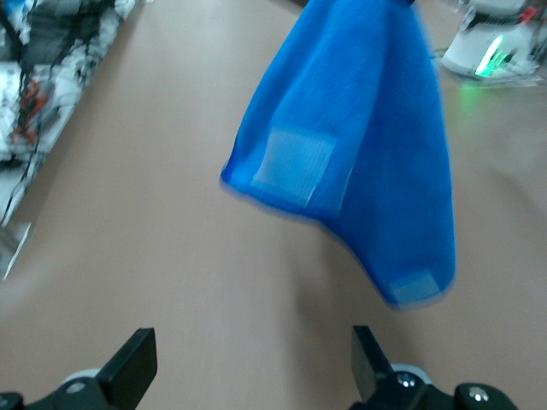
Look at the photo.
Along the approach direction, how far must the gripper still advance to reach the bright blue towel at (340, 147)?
Along the tool axis, the bright blue towel at (340, 147) sits beyond the tool tip by 4.7 centimeters.
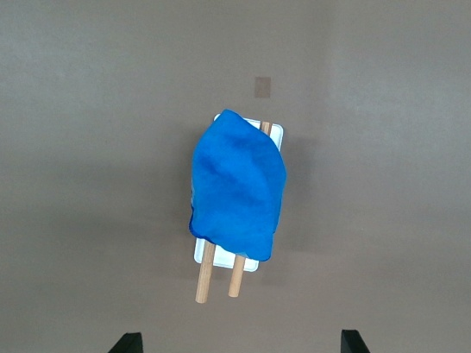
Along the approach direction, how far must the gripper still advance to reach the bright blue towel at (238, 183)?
Along the tool axis, the bright blue towel at (238, 183) sits beyond the tool tip by 22.3 centimeters.
